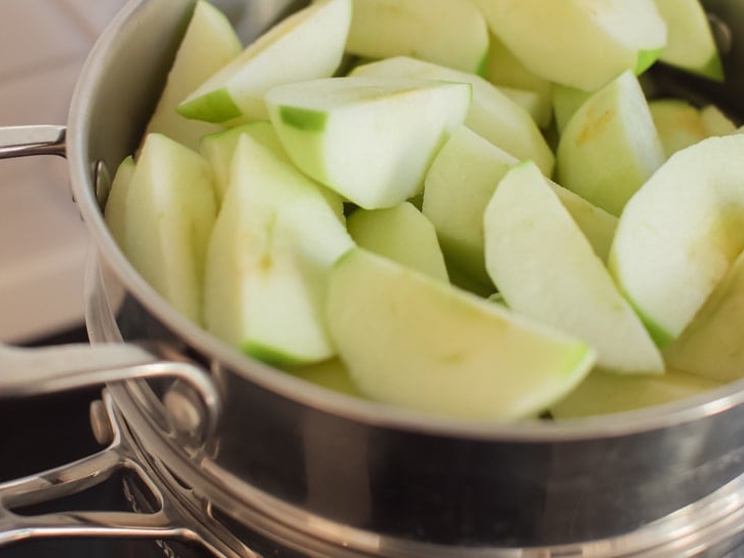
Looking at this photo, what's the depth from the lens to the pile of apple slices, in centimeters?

42.7 cm

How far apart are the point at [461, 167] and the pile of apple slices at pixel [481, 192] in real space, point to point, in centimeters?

0.8 cm

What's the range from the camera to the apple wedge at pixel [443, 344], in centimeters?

36.3 cm

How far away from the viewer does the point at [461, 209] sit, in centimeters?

42.6 cm

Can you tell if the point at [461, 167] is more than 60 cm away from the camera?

no

